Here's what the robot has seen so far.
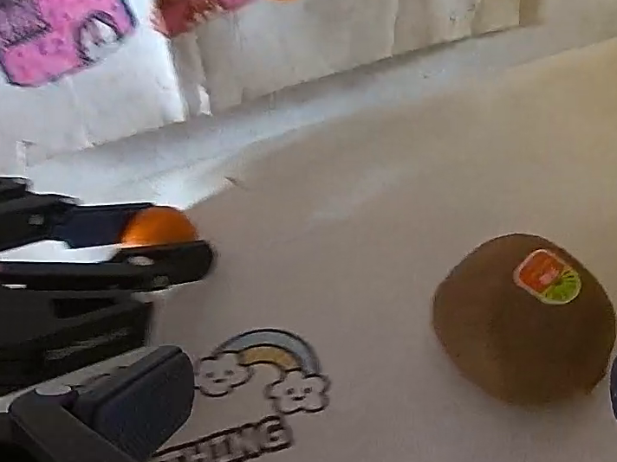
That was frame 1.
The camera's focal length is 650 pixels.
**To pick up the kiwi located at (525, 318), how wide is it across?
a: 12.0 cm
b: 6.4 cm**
b

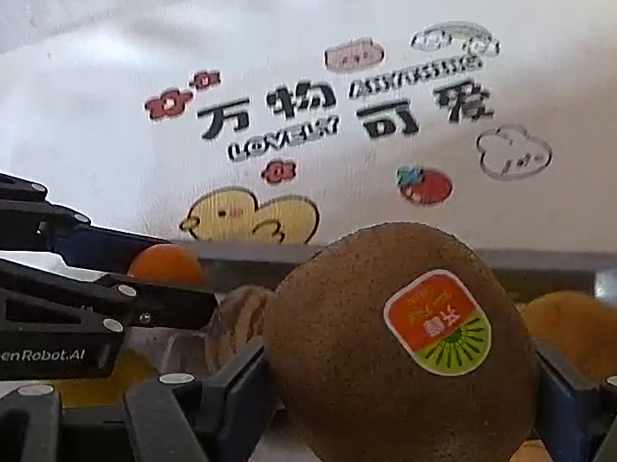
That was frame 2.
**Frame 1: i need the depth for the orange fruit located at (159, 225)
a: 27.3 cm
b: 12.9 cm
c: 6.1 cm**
a

